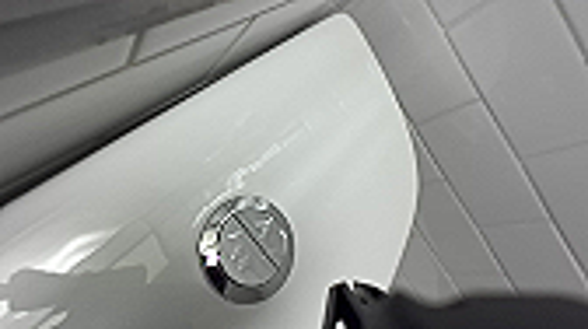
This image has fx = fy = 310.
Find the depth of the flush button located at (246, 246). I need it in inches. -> 6.9 in.
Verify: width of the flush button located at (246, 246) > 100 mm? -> No.
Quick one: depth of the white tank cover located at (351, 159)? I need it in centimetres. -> 24.2 cm.
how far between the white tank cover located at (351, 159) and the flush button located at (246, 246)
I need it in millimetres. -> 111 mm.
